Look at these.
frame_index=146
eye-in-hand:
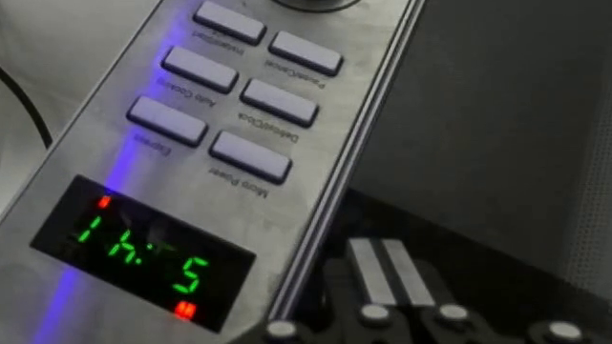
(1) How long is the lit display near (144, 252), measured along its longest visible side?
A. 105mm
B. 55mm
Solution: B.
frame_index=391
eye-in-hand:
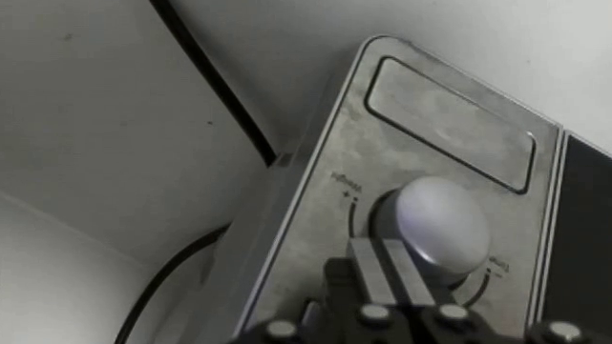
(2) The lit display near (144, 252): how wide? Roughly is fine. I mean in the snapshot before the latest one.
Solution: 24mm.
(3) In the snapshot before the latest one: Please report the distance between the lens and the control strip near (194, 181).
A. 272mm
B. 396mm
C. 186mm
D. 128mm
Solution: C.
